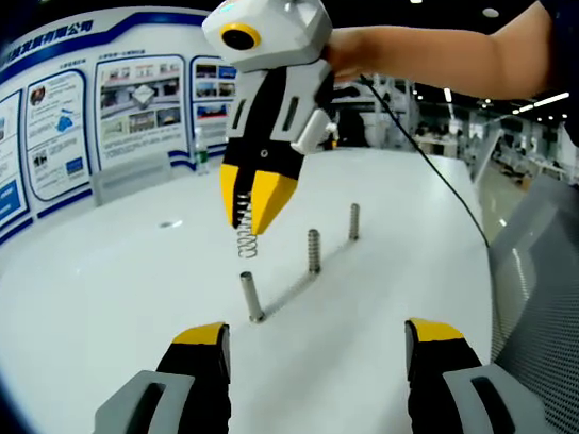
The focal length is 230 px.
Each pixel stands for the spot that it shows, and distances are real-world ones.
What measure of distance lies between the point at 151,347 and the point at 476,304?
0.355 m

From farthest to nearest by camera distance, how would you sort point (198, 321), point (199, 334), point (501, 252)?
point (501, 252)
point (198, 321)
point (199, 334)

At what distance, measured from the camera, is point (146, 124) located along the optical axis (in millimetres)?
1640

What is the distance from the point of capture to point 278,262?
12.13 inches

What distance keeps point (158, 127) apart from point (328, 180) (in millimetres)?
1857

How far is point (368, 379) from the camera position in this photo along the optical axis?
0.137 metres

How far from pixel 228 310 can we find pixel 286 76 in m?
0.228

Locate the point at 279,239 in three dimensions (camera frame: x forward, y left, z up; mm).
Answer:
(368, 17, -37)

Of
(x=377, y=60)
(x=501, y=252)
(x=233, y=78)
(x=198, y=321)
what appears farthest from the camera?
(x=233, y=78)

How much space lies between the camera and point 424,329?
8.1 cm

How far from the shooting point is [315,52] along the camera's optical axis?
11.8 cm

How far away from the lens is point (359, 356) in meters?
0.159

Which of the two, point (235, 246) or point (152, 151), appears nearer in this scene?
point (235, 246)

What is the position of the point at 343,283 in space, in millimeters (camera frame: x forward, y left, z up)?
(253, -63, -79)

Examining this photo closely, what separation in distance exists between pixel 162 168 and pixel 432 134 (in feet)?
14.721

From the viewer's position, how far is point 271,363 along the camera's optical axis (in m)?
0.163

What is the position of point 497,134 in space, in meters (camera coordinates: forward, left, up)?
(0.694, -1.001, 0.418)

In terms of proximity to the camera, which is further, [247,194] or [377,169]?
[377,169]

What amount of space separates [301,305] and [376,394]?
122 millimetres

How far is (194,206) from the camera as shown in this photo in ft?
1.859

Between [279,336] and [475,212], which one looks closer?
[279,336]

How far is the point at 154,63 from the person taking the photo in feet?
4.821

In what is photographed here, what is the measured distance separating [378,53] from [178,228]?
18.16 inches
